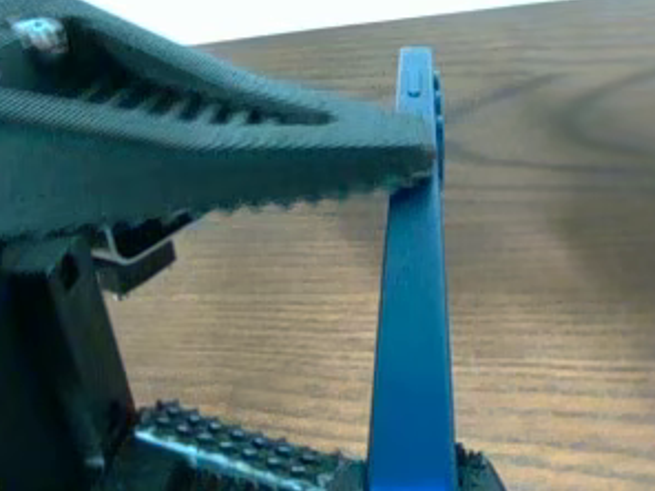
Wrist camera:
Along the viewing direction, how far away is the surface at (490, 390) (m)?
Estimated at 0.385 metres.

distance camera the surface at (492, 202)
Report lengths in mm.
The camera is 437 millimetres from the surface at (492, 202).

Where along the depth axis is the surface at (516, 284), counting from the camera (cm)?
Roughly 40.8 centimetres from the viewpoint.

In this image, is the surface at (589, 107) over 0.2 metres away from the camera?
Yes.

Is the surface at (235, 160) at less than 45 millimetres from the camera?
No.

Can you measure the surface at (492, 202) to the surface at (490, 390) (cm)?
Around 11.9 centimetres.

